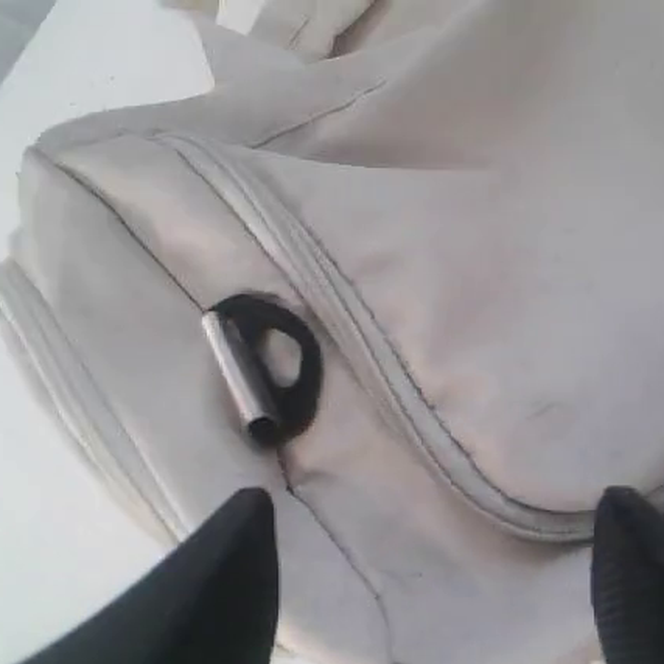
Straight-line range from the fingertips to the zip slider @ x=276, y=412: 2.7 inches.
